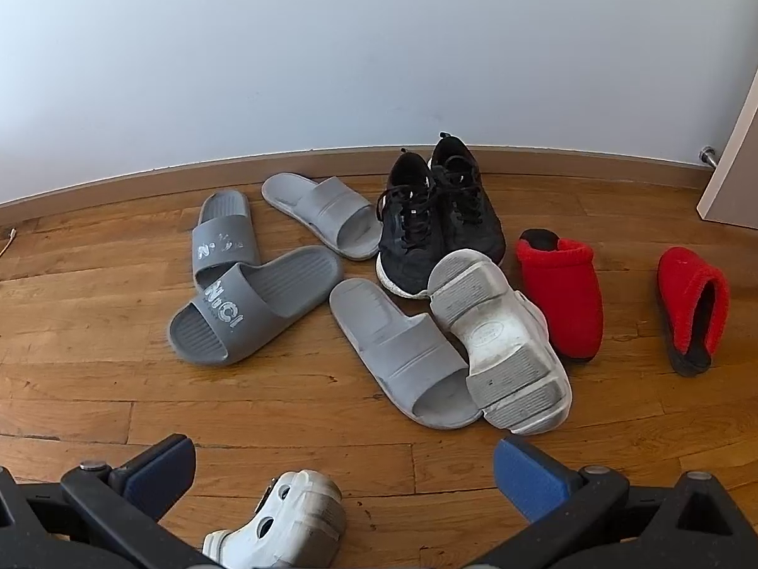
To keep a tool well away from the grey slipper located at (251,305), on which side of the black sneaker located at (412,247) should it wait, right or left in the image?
Right
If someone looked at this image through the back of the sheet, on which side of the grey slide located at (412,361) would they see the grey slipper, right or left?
Right
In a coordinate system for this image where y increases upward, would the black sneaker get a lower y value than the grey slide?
No
